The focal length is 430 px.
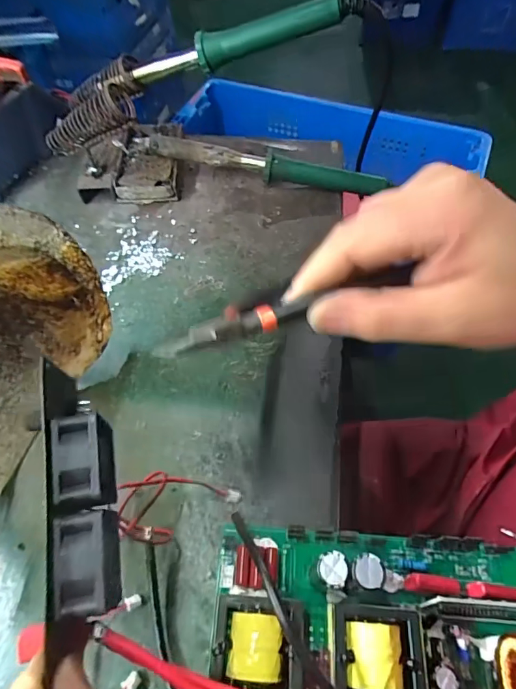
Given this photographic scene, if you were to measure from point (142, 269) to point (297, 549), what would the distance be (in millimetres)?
274

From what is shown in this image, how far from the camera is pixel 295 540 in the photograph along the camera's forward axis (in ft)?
0.886

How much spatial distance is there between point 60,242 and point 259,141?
1.036 ft

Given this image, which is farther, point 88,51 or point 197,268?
point 88,51

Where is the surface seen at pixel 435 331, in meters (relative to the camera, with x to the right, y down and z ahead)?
(0.079, -0.006, 0.190)

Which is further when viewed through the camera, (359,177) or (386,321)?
(359,177)

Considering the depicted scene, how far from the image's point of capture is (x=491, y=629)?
0.245 m

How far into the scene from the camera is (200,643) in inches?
9.70

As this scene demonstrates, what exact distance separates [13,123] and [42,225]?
1.032ft

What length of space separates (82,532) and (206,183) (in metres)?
0.383

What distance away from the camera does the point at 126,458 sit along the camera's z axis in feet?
0.991

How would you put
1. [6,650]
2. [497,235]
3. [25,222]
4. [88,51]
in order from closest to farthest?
1. [497,235]
2. [25,222]
3. [6,650]
4. [88,51]

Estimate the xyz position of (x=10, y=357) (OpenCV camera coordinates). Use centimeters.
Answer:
(-18.1, 1.0, 31.1)

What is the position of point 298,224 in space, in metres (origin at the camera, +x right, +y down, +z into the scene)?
(0.040, -0.121, 0.430)

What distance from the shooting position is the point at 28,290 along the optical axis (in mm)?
275

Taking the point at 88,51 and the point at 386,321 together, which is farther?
the point at 88,51

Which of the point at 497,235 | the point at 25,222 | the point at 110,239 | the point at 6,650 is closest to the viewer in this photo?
the point at 497,235

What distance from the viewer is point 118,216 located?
44.5 cm

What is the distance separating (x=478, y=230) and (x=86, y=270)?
23.0cm

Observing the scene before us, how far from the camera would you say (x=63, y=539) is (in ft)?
0.582

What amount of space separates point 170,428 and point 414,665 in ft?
0.663

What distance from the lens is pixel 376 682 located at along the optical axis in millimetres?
205

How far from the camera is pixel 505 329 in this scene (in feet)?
0.621
